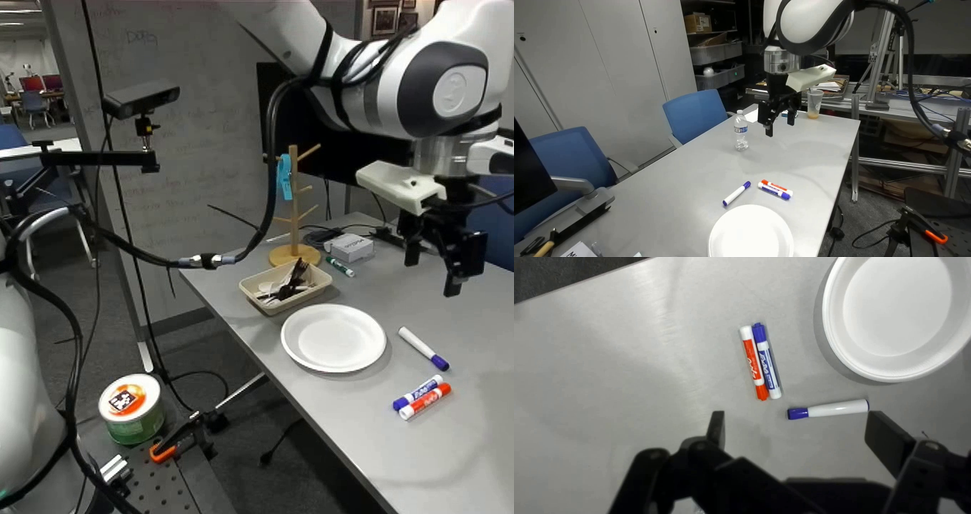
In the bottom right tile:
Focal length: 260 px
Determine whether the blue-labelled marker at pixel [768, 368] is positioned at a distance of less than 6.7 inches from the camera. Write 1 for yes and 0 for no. 0
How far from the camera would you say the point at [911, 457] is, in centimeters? 10.0 centimeters from the camera.
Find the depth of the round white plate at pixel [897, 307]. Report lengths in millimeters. Looks like 380 millimeters.
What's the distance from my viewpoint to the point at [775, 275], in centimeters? The depth is 37.0 centimeters.
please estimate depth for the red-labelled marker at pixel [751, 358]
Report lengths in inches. About 15.5 inches.
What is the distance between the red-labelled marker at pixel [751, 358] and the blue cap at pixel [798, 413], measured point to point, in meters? It comes to 0.118 meters.
